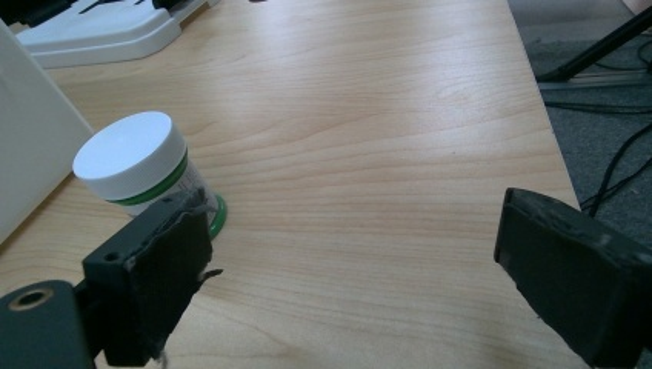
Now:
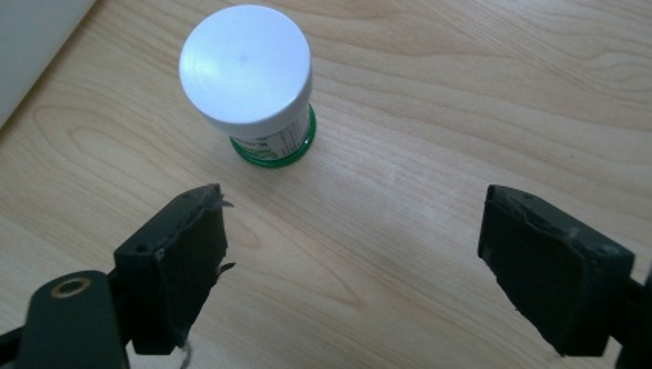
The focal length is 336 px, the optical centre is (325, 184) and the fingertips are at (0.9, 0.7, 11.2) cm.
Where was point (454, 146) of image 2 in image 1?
[349, 181]
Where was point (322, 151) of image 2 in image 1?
[232, 225]
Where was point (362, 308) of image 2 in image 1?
[296, 355]
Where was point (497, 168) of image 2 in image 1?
[393, 183]
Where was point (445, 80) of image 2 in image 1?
[328, 144]
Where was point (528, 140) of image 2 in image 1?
[411, 156]
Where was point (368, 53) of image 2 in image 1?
[264, 149]
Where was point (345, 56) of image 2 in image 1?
[246, 157]
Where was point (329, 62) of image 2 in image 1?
[234, 165]
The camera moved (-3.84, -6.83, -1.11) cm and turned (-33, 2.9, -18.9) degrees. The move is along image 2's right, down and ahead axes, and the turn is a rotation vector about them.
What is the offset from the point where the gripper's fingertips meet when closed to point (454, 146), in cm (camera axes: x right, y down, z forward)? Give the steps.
In image 1: (349, 181)
Lens distortion: small
Without the rotation = (349, 181) rotated by (33, -2.9, 18.9) degrees = (371, -26)
Disparity in y = -26 - 146 = -172 px
Pixels from centre = -26 - 184 = -210 px
Depth = (focal length * move down - pixels from centre * move ahead) / disparity = (336 * (-6.83) - (-210) * (-1.11)) / (-172) = (-2294.88 - 233.1) / (-172) = -2527.98 / (-172) = 14.7 cm
Right of the camera = (x - centre x) * depth / focal length = (454 - 325) * 14.7 / 336 = 5.6 cm
Down from the camera = (y - centre y) * depth / focal length = (146 - 184) * 14.7 / 336 = -1.7 cm
From the fingertips = (right, down, depth) - fingertips = (5.6, -1.7, 14.7) - (0.9, 0.7, 11.2) = (4.7, -2.4, 3.5) cm
Between the fingers? no
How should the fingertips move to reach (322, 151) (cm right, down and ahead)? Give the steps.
In image 1: (232, 225)
Lens distortion: small
Without the rotation = (232, 225) rotated by (33, -2.9, 18.9) degrees = (225, -21)
Disparity in y = -21 - 151 = -172 px
Pixels from centre = -21 - 184 = -205 px
Depth = (focal length * move down - pixels from centre * move ahead) / disparity = (336 * (-6.83) - (-205) * (-1.11)) / (-172) = (-2294.88 - 227.55) / (-172) = -2522.43 / (-172) = 14.7 cm
Right of the camera = (x - centre x) * depth / focal length = (322 - 325) * 14.7 / 336 = -0.1 cm
Down from the camera = (y - centre y) * depth / focal length = (151 - 184) * 14.7 / 336 = -1.4 cm
From the fingertips = (right, down, depth) - fingertips = (-0.1, -1.4, 14.7) - (0.9, 0.7, 11.2) = (-1.0, -2.1, 3.5) cm
Between the fingers? no
